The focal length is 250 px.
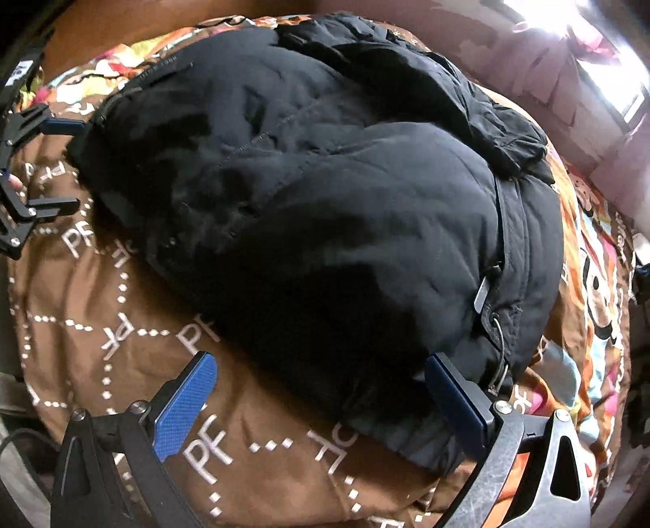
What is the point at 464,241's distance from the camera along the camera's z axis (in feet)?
0.380

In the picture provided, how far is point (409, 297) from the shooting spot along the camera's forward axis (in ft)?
0.327

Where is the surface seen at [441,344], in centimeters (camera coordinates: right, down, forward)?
(5.4, 2.8, 10.1)

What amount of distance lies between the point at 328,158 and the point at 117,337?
0.165 meters

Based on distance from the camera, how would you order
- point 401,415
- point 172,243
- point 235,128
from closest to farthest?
point 401,415
point 172,243
point 235,128

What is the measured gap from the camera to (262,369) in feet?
0.389

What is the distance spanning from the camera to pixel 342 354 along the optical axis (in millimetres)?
105

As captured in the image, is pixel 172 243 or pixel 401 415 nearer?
pixel 401 415

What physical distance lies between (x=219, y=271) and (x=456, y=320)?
0.396 ft

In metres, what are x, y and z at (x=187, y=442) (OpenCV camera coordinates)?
(-0.064, 0.077, 0.088)

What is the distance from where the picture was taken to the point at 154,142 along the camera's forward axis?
138mm

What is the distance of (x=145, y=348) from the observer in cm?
11.2

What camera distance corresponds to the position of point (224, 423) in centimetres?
9.7

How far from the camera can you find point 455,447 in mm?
90

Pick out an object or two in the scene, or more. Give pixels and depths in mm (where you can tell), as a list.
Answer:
- bright window (609, 61)
- jacket (325, 203): 113 mm

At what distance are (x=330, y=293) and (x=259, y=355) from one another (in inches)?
1.88

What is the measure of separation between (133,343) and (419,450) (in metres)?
0.163

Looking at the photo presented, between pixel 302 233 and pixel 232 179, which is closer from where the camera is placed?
pixel 302 233
